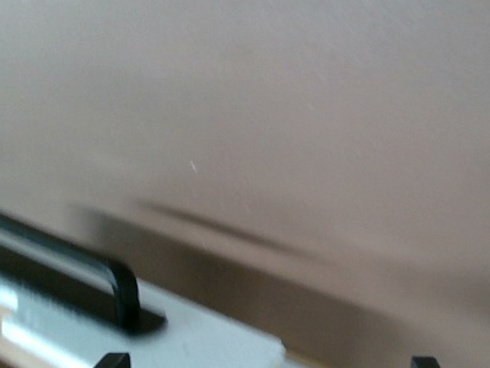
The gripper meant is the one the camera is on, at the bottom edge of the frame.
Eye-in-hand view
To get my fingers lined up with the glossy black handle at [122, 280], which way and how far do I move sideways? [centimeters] Left: 9.1 centimeters
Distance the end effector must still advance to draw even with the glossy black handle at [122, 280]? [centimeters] Around 10.3 centimeters
